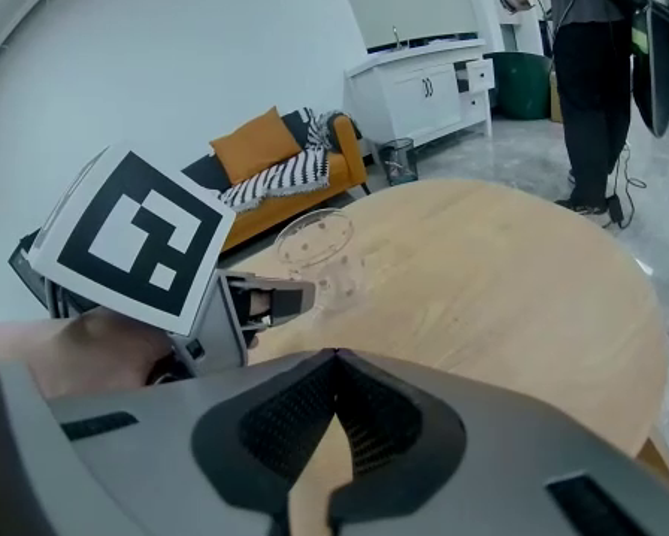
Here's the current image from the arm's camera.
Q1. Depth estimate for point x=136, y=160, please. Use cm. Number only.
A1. 6.6

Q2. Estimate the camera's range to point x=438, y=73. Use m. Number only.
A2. 1.083

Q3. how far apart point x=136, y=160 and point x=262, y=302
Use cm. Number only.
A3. 10.6

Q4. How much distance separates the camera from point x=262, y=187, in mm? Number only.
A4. 1094

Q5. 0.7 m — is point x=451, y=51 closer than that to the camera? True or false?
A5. false

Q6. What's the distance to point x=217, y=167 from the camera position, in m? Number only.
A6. 1.384

